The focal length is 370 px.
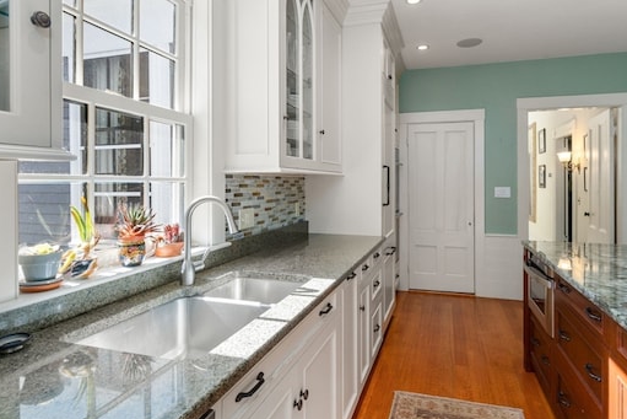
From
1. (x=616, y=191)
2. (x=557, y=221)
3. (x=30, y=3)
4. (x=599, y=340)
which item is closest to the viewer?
(x=30, y=3)

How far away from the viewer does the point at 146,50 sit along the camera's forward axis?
165 cm

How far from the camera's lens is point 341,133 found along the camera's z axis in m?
2.90

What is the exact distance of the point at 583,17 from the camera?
286cm

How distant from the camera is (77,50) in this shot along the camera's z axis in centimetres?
135

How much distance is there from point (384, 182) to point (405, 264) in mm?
1710

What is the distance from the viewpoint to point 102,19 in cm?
145

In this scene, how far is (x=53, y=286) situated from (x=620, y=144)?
15.4 feet

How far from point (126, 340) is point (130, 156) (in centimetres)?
75

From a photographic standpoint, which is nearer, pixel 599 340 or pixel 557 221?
pixel 599 340

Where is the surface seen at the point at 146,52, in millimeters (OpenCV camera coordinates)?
(-709, -675, 1654)

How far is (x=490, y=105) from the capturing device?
13.2 feet

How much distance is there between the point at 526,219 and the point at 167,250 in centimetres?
371

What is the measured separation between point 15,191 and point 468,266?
13.4ft

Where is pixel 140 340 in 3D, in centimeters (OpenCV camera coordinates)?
(-54, 42, 124)

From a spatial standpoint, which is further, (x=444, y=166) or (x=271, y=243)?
(x=444, y=166)

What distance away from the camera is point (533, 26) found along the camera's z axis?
10.0 ft

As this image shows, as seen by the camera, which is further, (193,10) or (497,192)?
(497,192)

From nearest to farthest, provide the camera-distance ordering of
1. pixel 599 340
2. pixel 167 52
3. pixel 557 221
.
pixel 599 340
pixel 167 52
pixel 557 221

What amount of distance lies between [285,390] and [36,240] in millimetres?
939

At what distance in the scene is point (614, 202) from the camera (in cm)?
368

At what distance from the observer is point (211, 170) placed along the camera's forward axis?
1.84 metres

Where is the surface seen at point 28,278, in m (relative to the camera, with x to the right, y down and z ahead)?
(-0.83, 0.20, 1.17)
